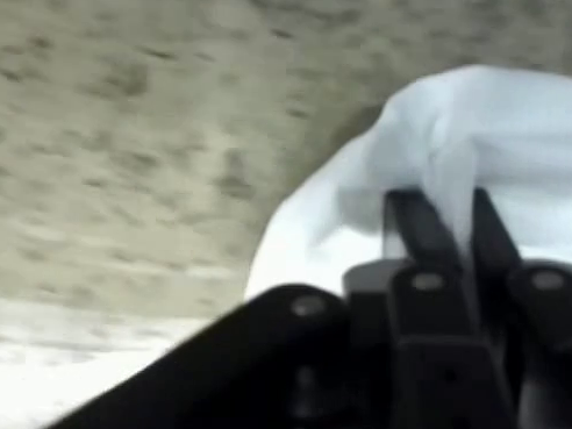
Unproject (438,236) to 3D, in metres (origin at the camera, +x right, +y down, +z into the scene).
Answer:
(0.027, 0.004, 0.150)

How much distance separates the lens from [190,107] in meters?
0.19

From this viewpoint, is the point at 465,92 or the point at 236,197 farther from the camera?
the point at 236,197

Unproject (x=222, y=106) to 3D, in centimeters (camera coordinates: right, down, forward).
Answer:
(-1.4, -2.4, 18.9)

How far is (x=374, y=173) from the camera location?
164 millimetres

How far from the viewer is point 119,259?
7.66 inches

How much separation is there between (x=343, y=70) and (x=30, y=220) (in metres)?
0.08

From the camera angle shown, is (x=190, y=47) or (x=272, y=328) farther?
(x=190, y=47)

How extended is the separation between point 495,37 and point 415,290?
88mm

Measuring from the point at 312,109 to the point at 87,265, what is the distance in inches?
2.43

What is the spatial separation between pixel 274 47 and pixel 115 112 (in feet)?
0.12

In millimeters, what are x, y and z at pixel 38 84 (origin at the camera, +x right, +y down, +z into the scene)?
(-53, -28, 182)

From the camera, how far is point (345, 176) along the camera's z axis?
16.5cm

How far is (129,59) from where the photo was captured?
0.18 metres

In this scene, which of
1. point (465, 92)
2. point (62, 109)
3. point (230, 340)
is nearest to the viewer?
point (230, 340)

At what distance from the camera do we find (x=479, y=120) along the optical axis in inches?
6.45

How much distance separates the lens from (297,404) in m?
0.12

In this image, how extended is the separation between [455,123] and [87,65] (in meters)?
0.08

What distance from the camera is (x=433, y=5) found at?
0.19 metres

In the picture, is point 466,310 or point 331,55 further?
point 331,55

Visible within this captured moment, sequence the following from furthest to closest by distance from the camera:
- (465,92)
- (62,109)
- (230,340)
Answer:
(62,109), (465,92), (230,340)

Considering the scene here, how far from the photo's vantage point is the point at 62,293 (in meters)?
0.20

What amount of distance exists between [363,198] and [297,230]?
1.5cm
